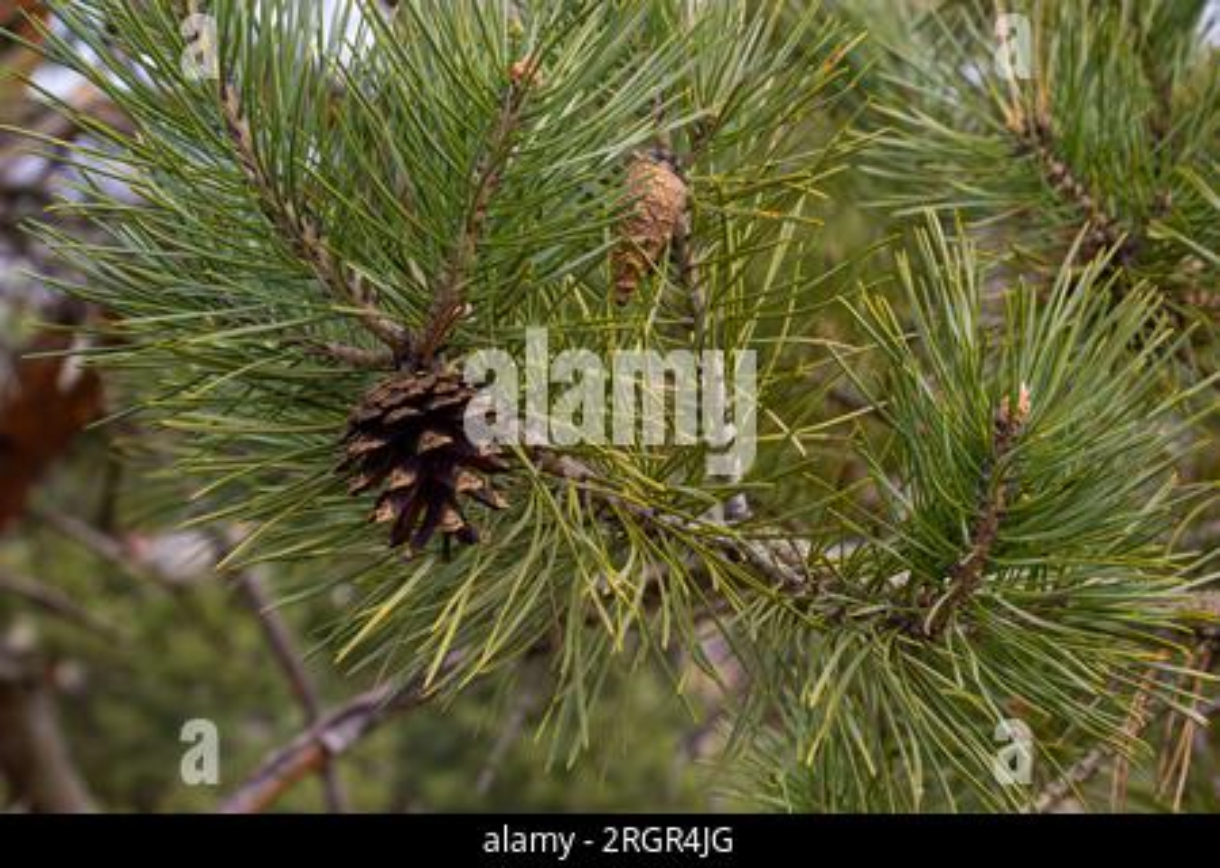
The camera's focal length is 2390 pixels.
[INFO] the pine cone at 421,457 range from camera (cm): 61
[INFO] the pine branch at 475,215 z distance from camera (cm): 59
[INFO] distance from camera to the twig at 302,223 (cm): 61
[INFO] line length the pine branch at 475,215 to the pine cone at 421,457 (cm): 6
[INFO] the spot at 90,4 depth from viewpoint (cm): 59
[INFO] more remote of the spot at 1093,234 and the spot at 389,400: spot at 1093,234
